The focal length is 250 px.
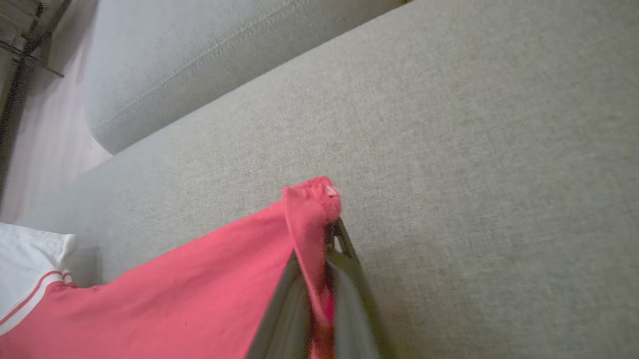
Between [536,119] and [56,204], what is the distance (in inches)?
20.67

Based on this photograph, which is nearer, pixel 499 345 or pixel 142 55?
pixel 499 345

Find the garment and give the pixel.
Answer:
[197, 291]

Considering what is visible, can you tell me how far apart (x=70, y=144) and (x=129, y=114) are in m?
1.229

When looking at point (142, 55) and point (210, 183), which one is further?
point (142, 55)

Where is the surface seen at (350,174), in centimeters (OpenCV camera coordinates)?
(1.9, -0.3, 15.7)

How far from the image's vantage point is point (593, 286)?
0.317ft

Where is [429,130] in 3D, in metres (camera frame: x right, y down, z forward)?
(0.063, -0.028, 0.147)

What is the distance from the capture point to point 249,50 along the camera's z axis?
341 mm

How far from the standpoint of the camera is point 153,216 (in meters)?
0.222

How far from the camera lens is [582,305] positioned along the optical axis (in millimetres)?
96

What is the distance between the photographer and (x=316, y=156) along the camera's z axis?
0.564 ft

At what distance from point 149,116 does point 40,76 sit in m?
2.255

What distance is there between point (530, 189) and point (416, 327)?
8.6 centimetres

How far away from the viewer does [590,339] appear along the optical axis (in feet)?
0.300

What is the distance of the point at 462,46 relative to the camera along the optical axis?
16.1 cm

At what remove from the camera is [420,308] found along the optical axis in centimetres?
11.9

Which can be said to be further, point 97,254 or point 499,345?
point 97,254
